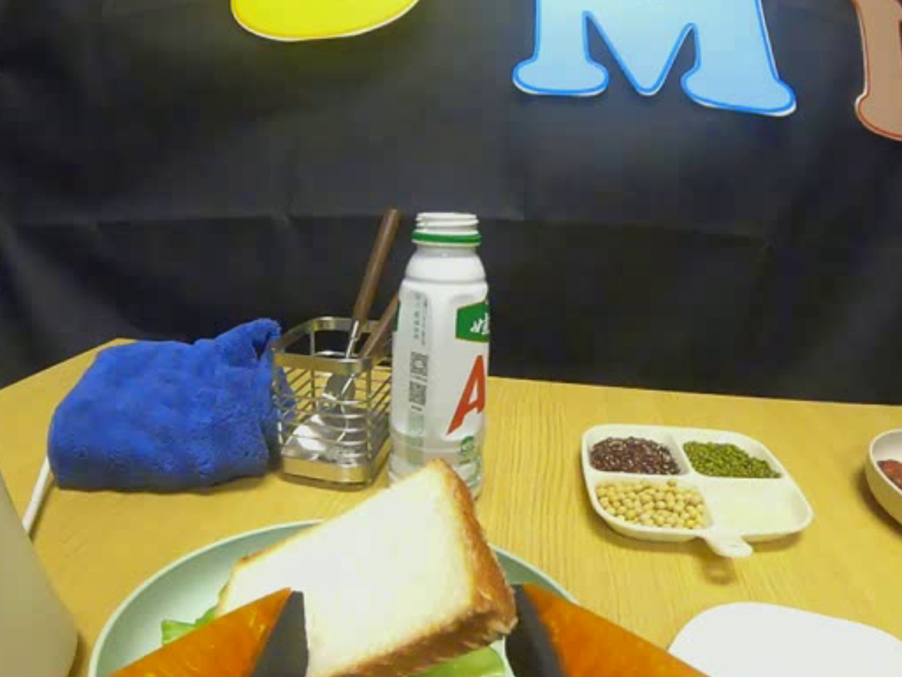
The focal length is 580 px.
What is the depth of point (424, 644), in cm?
12.1
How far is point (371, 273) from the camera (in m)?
0.45
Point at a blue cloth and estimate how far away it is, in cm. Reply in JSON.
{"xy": [160, 415], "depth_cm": 38.0}
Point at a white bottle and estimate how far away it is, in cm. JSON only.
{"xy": [443, 357], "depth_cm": 32.9}
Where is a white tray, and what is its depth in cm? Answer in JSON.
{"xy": [802, 663], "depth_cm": 18.6}
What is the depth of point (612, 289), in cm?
66.7
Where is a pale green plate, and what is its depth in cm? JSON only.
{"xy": [134, 628], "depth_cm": 21.2}
